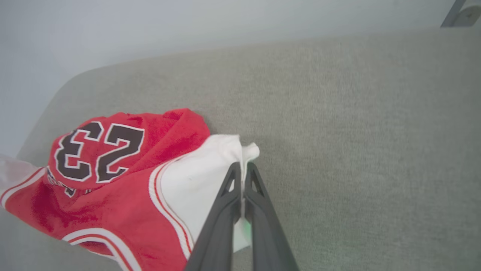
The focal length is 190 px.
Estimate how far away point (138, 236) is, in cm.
18.0
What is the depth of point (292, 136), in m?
0.22
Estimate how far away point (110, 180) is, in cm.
21.4
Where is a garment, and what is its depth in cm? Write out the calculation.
Position in the image: (94, 212)
Edge pixels: (82, 246), (150, 114)
Size in pixels = sqrt((150 - 82)^2 + (246 - 114)^2) = 148 px
True size ≈ 16.8 cm
Distance = focal length * true size / size in pixels = 190 * 16.8 / 148 = 21.6 cm
